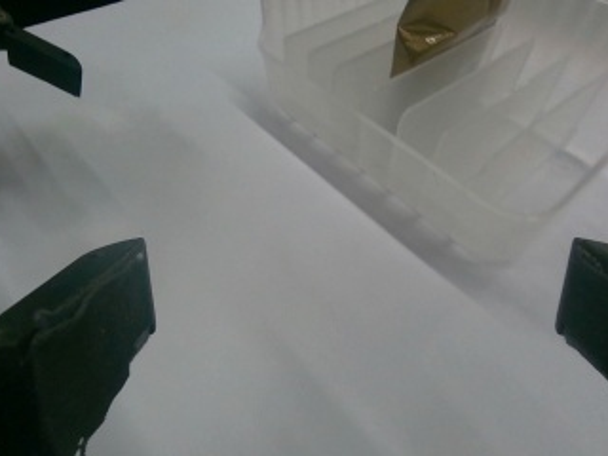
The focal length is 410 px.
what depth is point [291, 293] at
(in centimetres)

about 22.4 centimetres

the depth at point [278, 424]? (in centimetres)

about 18.4 centimetres

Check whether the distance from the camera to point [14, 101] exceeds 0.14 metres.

yes

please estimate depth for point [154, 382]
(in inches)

about 7.8 inches

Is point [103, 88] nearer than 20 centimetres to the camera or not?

no

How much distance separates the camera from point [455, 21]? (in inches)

about 8.4 inches

